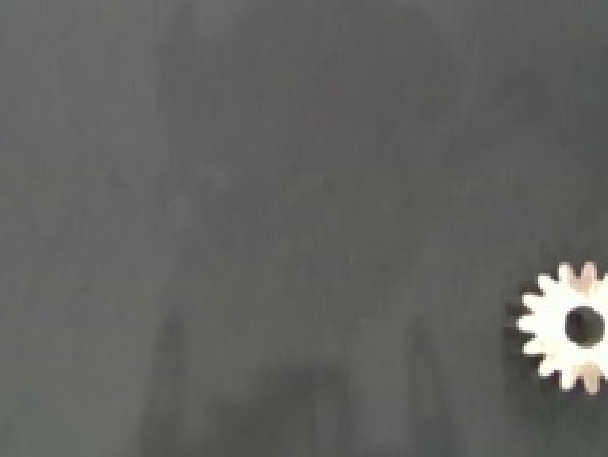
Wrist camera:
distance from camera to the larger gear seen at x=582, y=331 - 0.39m
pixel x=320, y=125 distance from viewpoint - 0.41m
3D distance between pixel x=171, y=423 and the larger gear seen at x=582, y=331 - 0.18m
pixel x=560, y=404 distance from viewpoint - 0.39m
